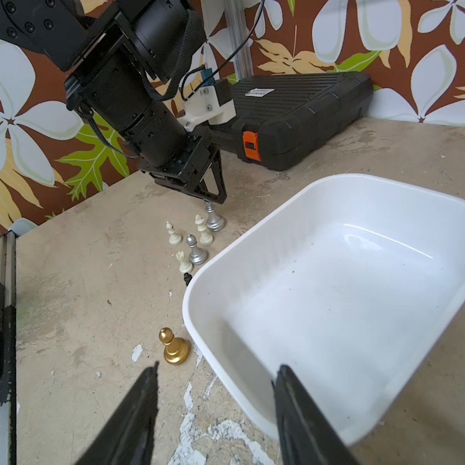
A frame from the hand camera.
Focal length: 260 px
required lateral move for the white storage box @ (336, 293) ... Right
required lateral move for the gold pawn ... Left
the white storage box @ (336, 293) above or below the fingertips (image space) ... Above
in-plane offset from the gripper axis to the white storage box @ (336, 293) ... 0.122 meters right and 0.082 meters down
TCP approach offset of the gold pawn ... 0.122 meters
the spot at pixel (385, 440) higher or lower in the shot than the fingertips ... Lower
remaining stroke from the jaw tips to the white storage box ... 0.149 meters
